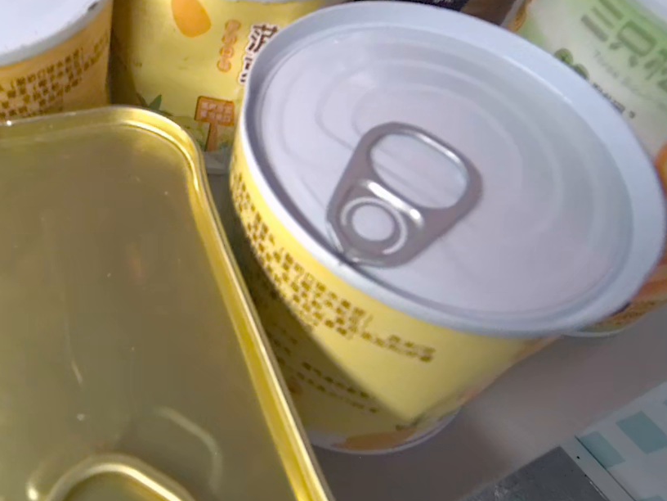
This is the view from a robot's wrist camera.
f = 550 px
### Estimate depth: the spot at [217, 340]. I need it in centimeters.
9.0 centimeters

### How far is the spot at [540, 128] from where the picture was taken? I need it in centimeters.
12.3 centimeters

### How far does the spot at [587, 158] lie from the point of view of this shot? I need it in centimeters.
12.1 centimeters

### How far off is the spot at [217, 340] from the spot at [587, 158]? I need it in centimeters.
7.6 centimeters

